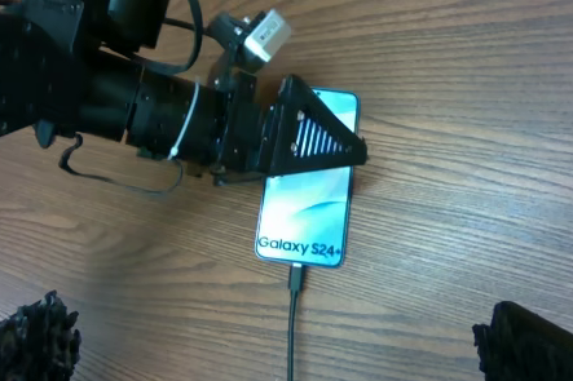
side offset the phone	1.6 cm to the right
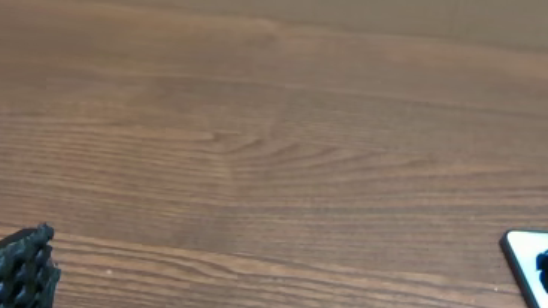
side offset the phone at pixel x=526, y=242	15.9 cm to the right
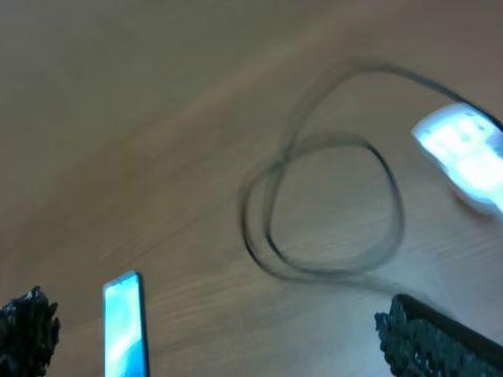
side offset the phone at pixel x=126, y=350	13.9 cm to the left
